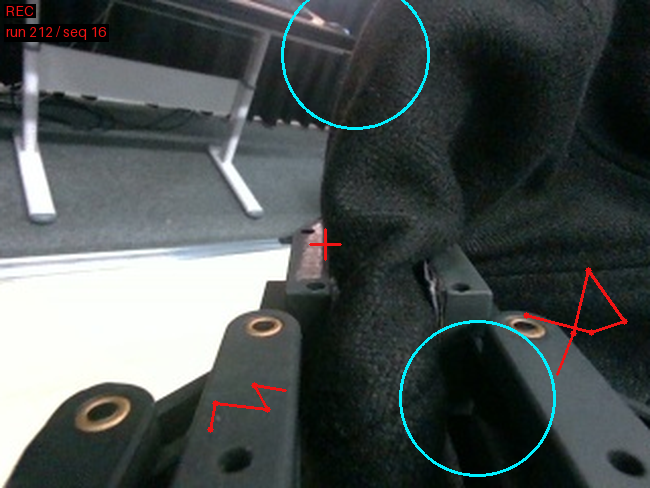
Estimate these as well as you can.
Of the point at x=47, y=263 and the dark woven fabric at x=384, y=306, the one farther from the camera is the point at x=47, y=263.
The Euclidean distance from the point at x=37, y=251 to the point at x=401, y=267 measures 139.0 cm.
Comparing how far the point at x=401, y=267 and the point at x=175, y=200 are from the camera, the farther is the point at x=175, y=200.
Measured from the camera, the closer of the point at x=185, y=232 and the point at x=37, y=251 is the point at x=37, y=251.
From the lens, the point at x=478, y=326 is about 7.7 cm away.
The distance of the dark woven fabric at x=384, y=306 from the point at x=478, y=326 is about 1.7 cm.
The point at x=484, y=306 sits 7.7 cm from the camera.
